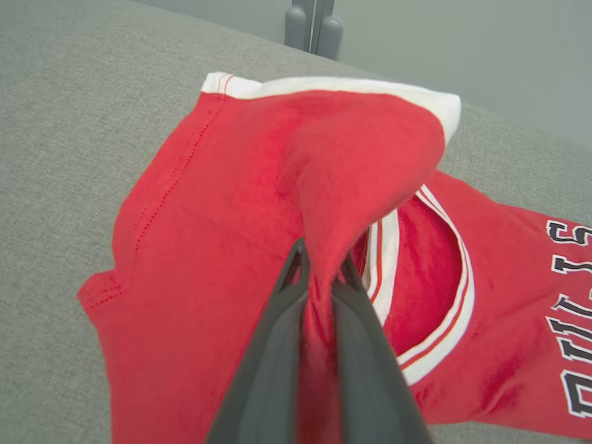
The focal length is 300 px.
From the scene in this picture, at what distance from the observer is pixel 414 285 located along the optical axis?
0.196m

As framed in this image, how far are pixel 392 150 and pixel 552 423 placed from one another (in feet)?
0.652

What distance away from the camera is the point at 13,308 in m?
0.193

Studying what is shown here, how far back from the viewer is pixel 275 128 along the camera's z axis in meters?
0.139

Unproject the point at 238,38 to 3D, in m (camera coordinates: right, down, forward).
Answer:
(-0.061, -0.195, 0.323)

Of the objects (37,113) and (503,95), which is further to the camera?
(503,95)

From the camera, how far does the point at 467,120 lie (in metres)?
0.310

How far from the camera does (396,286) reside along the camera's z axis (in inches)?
7.65

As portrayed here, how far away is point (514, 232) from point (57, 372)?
12.51 inches

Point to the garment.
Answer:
(232, 203)

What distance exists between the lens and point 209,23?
33.4cm

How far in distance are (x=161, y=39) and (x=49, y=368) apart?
29.8 centimetres

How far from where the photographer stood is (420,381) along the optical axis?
0.170 meters

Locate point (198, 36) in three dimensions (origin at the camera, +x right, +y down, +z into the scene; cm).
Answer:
(-10.2, -19.4, 31.7)

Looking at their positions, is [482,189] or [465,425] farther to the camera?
[482,189]

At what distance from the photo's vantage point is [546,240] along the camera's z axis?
8.56 inches

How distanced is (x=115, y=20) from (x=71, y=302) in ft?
0.954

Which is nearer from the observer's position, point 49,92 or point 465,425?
point 465,425
